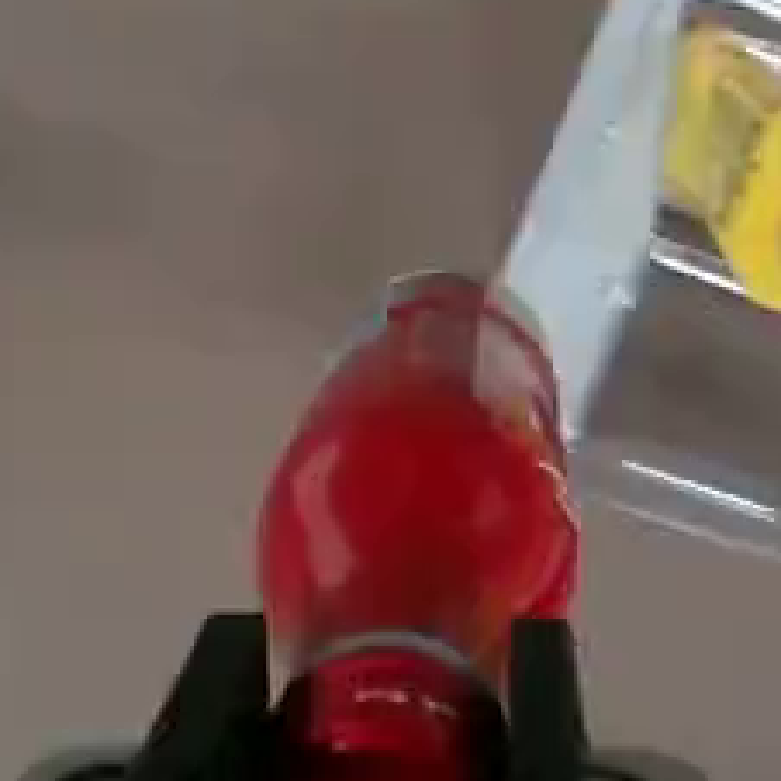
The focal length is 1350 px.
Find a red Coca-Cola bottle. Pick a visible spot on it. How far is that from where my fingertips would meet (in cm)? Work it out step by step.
Where the fingertips would meet: at (391, 685), depth: about 15.6 cm
Red Coca-Cola bottle: at (412, 533), depth: about 17.5 cm
Forward = object depth - fingertip depth = 17.5 - 15.6 = 1.9 cm
Right of the fingertips: about 0.2 cm
Down from the fingertips: about -1.4 cm
Total distance = sqrt(forward^2 + right^2 + down^2) = sqrt(1.9^2 + 0.2^2 + (-1.4)^2) = 2.4 cm
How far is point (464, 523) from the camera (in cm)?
17.9
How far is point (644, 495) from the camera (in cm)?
63.6
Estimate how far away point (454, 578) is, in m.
0.171
